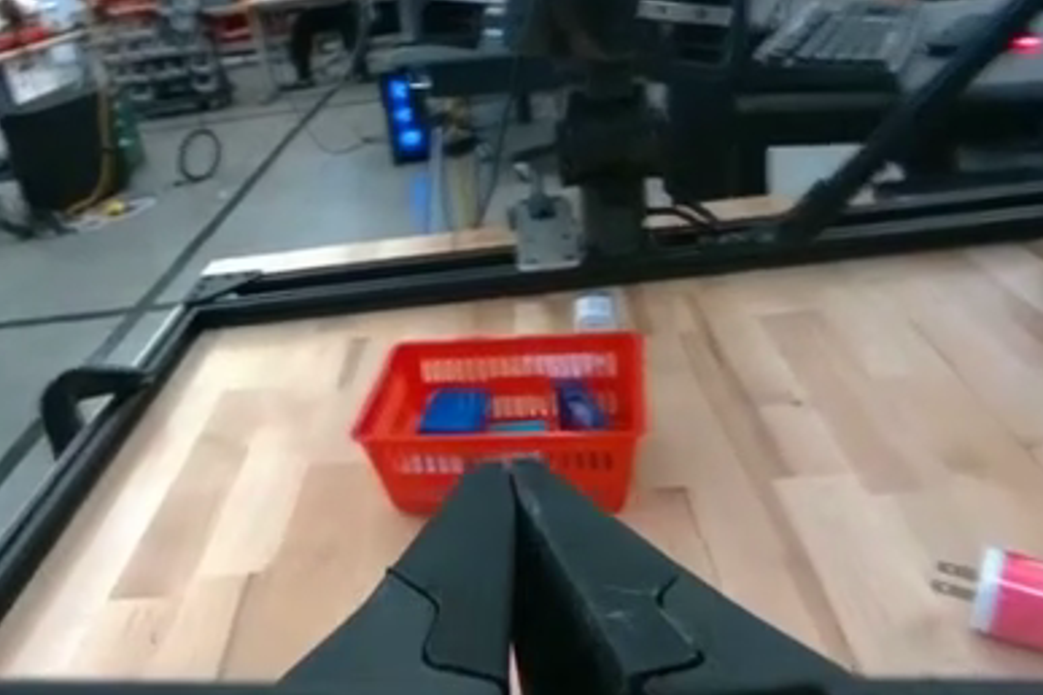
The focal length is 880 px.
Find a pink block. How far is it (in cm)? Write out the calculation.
Pixel: (1025, 599)
Edges: (1018, 648), (1042, 562)
Apparent span = sqrt((1042 - 1018)^2 + (648 - 562)^2) = 89 px
Physical span ≈ 3.5 cm
Depth = focal length * physical span / apparent span = 880 * 3.5 / 89 = 34.6 cm
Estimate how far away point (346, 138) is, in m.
4.682
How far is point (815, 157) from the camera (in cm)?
94.0
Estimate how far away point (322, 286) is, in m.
0.769
